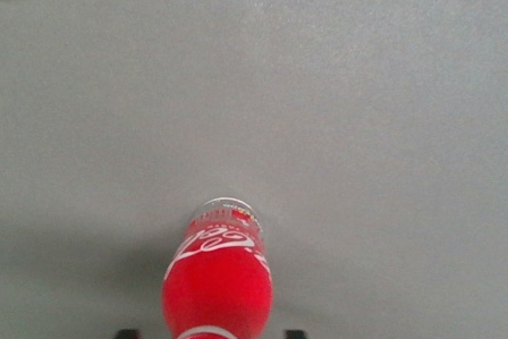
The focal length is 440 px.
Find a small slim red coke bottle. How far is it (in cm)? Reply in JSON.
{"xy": [217, 288], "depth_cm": 16.5}
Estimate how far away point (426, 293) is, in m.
0.32
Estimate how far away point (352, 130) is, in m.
0.29
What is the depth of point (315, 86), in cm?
28.7
